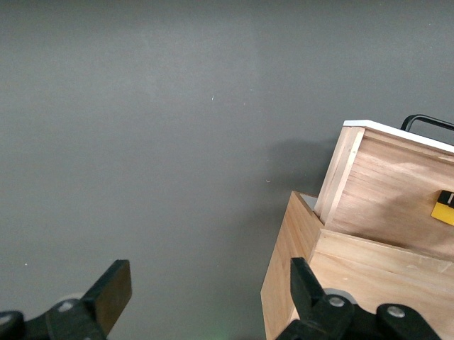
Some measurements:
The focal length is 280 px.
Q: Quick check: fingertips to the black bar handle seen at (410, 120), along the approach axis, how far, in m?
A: approximately 0.250 meters
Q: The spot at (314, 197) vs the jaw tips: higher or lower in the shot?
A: higher
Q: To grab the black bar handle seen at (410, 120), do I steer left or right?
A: right
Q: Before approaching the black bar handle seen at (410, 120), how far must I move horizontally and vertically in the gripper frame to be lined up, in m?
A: 0.277 meters right / 0.119 meters up
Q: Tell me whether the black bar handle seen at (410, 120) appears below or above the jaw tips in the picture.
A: above
